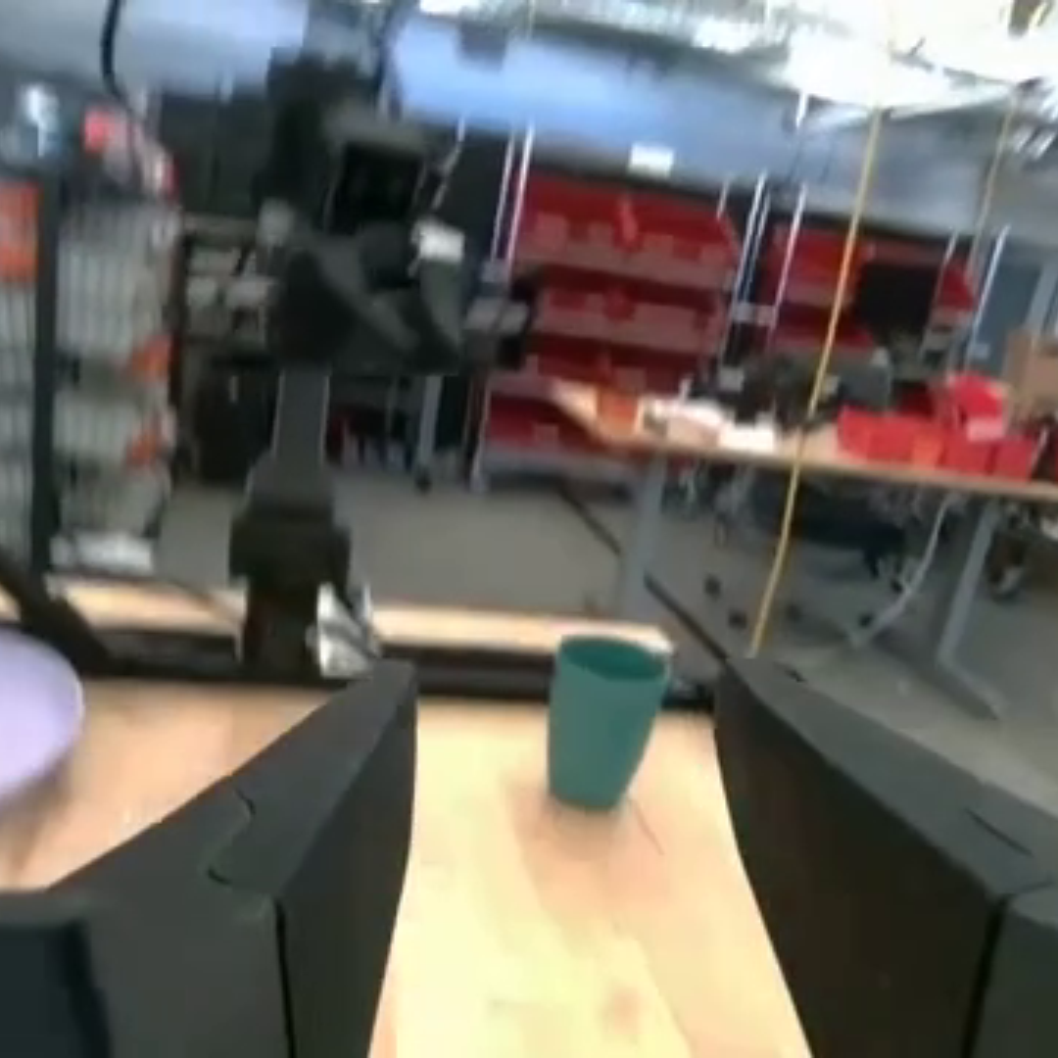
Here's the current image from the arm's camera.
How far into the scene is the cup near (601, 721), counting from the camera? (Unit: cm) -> 61.3 cm from the camera.
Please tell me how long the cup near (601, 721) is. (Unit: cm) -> 11.7 cm end to end.
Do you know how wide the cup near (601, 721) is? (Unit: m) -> Best guess: 0.067 m.
